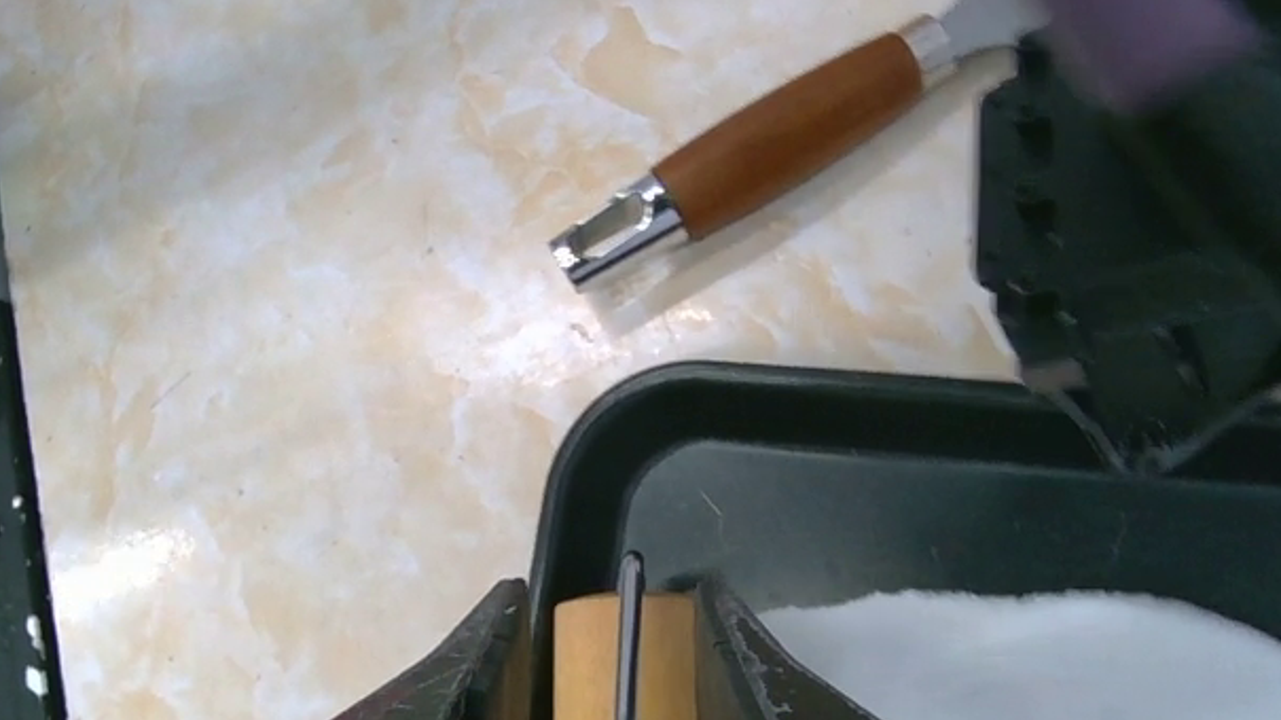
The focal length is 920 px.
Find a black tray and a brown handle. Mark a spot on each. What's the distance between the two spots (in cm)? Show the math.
Black tray: pixel (831, 486), depth: about 24.8 cm
Brown handle: pixel (831, 109), depth: about 25.0 cm
Offset across the image: about 10.3 cm
Depth offset = 25.0 - 24.8 = 0.2 cm
Distance = sqrt(offset across the image^2 + depth offset^2) = sqrt(10.3^2 + 0.2^2) = 10.3 cm
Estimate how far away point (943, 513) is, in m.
0.24
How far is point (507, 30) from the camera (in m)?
0.31
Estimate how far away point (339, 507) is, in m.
0.28
